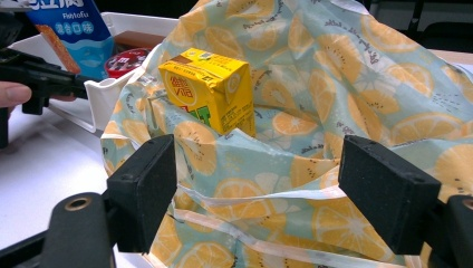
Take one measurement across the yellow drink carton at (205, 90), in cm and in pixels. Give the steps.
Actual span ≈ 7.1 cm
Opposite edges: (166, 89), (251, 93)
Span in the image = √((251 - 166)² + (93 - 89)²) = 85 px
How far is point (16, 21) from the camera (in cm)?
24.4
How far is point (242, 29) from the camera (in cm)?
23.8
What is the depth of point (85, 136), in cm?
31.2
